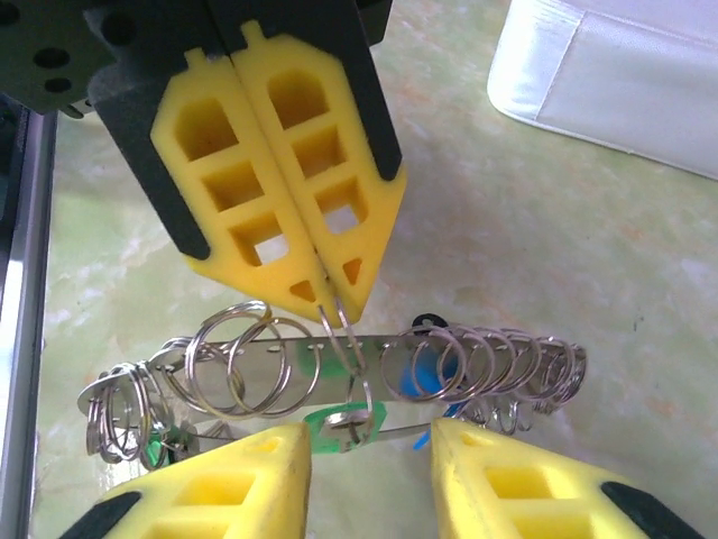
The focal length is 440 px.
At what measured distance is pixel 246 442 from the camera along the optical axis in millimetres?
80

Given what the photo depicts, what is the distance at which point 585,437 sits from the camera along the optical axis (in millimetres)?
224

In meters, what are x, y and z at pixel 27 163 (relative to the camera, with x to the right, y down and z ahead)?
(-0.241, -0.077, 0.311)

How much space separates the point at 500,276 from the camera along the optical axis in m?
0.276

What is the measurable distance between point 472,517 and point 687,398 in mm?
245

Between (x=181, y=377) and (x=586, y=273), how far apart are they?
0.258 meters

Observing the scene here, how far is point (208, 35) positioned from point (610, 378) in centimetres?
25.5

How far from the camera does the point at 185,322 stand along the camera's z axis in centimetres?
24.9

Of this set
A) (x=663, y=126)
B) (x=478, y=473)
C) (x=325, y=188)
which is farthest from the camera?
(x=663, y=126)

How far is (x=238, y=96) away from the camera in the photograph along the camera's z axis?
0.084 m

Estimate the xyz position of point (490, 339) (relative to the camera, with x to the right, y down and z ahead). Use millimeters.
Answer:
(36, 20, 123)

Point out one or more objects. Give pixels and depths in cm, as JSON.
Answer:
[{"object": "green tag", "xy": [332, 431], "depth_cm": 11.5}, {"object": "keys", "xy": [281, 363], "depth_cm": 11.1}, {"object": "blue tag", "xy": [419, 370], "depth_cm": 11.9}]

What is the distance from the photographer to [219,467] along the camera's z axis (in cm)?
7.2

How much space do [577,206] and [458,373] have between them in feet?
0.797

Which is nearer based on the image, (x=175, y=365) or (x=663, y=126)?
(x=175, y=365)

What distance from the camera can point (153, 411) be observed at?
106 millimetres

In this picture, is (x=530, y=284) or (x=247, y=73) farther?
(x=530, y=284)

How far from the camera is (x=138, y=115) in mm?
81
